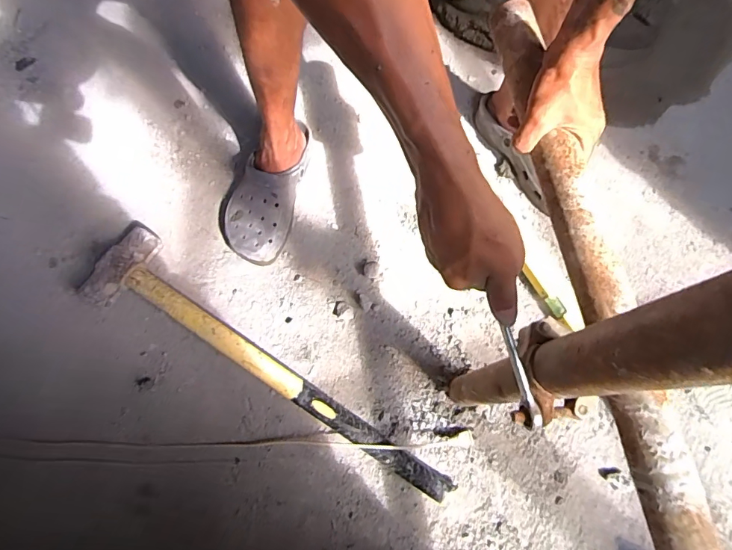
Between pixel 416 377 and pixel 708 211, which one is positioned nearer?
pixel 416 377

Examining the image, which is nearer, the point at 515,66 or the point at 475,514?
the point at 515,66

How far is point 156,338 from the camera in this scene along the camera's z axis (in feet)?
2.362

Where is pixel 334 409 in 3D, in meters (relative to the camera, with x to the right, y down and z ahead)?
(-0.048, 0.205, 0.667)

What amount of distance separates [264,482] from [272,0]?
2.124 feet

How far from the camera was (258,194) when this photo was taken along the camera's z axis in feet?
2.411

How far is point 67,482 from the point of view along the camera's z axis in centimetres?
63.6

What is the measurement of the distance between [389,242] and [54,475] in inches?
24.66

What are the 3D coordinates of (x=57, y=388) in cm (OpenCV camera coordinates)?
(-49.1, 18.1, 69.4)

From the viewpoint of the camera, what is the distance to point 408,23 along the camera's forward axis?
240mm

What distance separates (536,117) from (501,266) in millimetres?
206

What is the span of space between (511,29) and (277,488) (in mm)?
678

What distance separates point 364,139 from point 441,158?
607 millimetres

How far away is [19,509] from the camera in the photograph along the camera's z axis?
0.613 metres

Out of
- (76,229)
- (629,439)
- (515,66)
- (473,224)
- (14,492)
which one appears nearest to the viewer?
(473,224)

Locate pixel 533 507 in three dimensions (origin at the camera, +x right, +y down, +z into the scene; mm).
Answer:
(252, 348, 656)

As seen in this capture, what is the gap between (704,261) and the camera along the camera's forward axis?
784 millimetres

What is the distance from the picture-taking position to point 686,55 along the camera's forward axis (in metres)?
0.929

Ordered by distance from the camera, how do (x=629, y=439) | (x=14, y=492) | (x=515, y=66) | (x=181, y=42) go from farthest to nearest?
(x=181, y=42)
(x=14, y=492)
(x=515, y=66)
(x=629, y=439)

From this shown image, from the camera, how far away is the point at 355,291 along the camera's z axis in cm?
75.2

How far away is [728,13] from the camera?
3.140 ft

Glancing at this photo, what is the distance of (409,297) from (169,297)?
39.7 cm
